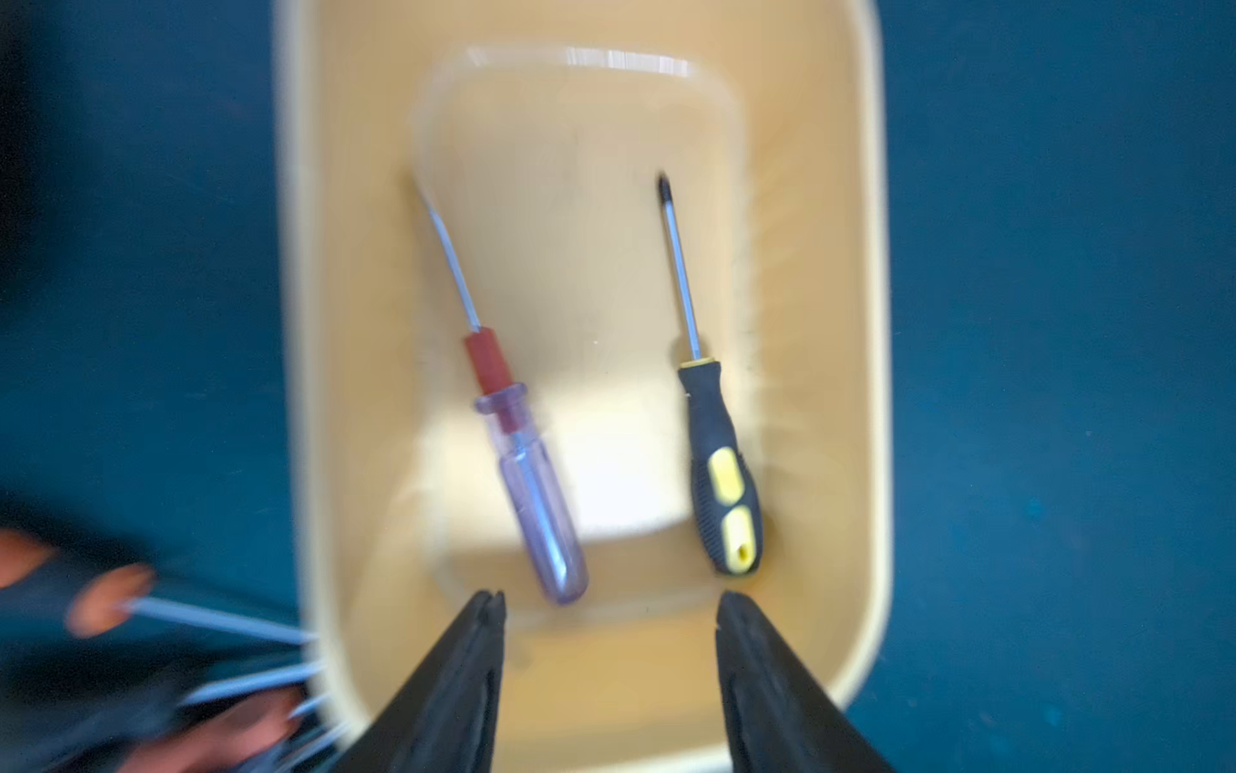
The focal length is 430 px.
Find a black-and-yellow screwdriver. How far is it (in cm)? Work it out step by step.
Location: (727, 519)
Edges: (662, 174), (739, 574)
Span in pixels = √((739 - 662)² + (574 - 174)²) = 407 px
Actual span ≈ 15.9 cm
Distance = focal length × actual span / span in pixels = 430 × 15.9 / 407 = 16.8 cm
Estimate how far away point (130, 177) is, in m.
0.16
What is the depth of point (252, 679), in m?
0.16
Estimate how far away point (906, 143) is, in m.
0.20
